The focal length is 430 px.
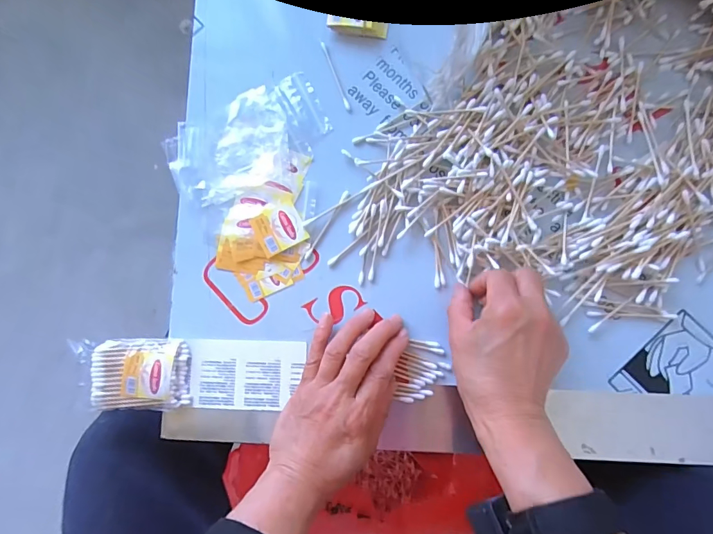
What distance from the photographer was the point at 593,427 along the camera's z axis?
0.361 metres

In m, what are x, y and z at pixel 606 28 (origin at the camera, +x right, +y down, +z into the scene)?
(0.222, -0.212, 0.385)

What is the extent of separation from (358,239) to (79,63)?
861 mm

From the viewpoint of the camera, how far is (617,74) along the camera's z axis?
381 mm

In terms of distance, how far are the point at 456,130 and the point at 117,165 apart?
79.1 centimetres

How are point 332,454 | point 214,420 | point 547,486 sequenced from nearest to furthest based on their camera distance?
point 547,486, point 332,454, point 214,420

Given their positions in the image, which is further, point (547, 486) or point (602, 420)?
point (602, 420)

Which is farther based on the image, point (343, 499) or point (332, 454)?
point (343, 499)

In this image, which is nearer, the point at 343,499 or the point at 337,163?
the point at 337,163

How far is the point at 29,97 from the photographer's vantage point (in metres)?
0.864

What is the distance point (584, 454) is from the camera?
0.359 metres

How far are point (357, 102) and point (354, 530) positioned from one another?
54.6cm

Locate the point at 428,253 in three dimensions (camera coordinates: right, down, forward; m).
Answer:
(0.063, -0.012, 0.380)

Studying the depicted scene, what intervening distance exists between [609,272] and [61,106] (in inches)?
39.40

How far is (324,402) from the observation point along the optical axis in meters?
0.339

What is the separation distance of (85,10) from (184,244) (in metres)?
0.832

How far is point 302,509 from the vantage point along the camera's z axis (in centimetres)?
31.3

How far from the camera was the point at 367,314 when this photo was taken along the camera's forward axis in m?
0.375

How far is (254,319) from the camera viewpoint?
0.385 metres

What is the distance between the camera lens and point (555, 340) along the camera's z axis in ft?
0.997

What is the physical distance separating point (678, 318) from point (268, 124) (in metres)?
0.396

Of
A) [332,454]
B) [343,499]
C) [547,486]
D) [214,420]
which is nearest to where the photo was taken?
[547,486]

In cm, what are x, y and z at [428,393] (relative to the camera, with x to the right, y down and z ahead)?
(6.1, 10.8, 36.8)
